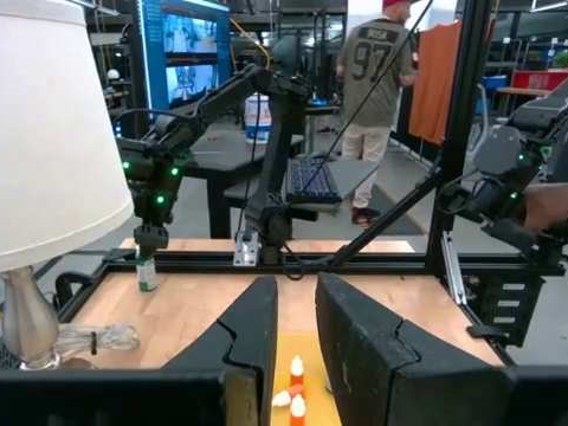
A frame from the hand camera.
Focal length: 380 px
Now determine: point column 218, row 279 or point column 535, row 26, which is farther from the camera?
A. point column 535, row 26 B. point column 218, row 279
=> A.
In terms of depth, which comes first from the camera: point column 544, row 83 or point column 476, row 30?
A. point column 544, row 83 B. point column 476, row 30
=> B.
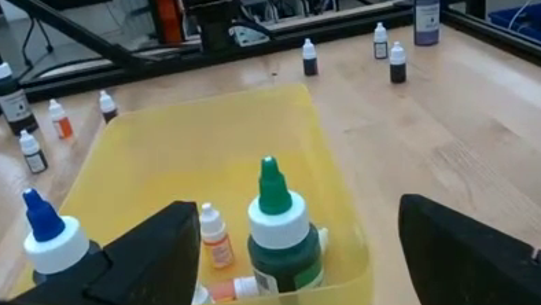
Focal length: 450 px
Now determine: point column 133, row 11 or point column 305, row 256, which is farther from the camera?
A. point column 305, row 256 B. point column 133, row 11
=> B.
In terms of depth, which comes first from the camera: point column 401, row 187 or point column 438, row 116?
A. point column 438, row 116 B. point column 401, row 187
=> B.
